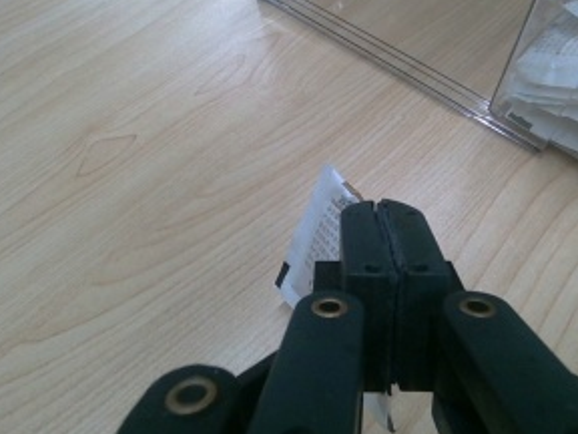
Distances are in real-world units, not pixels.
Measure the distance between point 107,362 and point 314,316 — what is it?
0.121 meters

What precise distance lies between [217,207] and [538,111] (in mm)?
144

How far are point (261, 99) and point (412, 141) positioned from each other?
0.078 m

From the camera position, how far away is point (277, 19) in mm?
251

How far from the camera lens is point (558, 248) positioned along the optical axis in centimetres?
16.6

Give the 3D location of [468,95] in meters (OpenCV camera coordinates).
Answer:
(0.089, -0.060, 0.208)

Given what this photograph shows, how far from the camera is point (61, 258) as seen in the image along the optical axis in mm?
186

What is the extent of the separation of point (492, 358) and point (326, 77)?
0.627 feet

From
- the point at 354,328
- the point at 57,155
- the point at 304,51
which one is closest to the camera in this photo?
the point at 354,328

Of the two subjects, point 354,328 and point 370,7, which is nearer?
point 354,328

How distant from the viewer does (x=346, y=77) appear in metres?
0.224

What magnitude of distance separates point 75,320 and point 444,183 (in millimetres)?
158

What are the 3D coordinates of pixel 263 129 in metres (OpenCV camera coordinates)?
(-0.011, -0.042, 0.211)

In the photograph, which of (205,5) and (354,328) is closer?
(354,328)

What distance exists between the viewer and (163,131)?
0.707ft

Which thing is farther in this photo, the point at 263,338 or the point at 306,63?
the point at 306,63

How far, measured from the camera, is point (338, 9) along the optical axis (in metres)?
0.251

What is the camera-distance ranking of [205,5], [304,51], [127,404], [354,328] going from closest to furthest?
[354,328] → [127,404] → [304,51] → [205,5]

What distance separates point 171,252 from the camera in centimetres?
18.3

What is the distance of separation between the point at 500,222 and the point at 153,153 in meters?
0.158

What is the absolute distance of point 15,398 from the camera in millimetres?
160

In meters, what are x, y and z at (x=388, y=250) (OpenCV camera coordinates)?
(0.020, 0.007, 0.088)

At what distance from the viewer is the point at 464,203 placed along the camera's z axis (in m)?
0.180
